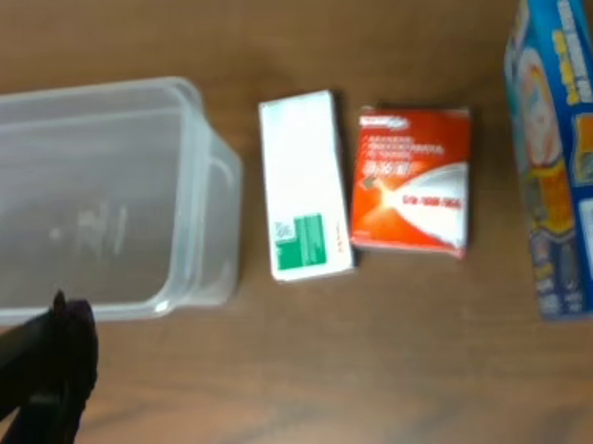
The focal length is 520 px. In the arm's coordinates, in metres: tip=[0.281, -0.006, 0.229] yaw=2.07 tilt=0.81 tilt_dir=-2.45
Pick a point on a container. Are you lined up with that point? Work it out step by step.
Container: pixel (62, 189)
Where the gripper would land if it went straight down: (426, 348)
Offset right in the picture ≈ -0.275 m
Offset up in the picture ≈ 0.114 m
Picture right, in the arm's axes = (cos(yaw), sin(yaw)) = (cos(2.07), sin(2.07)) = (-0.479, 0.878)
Picture up, in the arm's axes = (-sin(yaw), cos(yaw)) = (-0.878, -0.479)
Move = offset right × picture right + offset up × picture up = -0.275 × (-0.479, 0.878) + 0.114 × (-0.878, -0.479) = (0.032, -0.296) m
Goal = tip + move = (0.281, -0.006) + (0.032, -0.296) = (0.313, -0.302) m
Distance to move = √(0.032² + (-0.296)²) = 0.298 m
Lined up (within 0.02 m)? 0.298 ≥ 0.02, so no
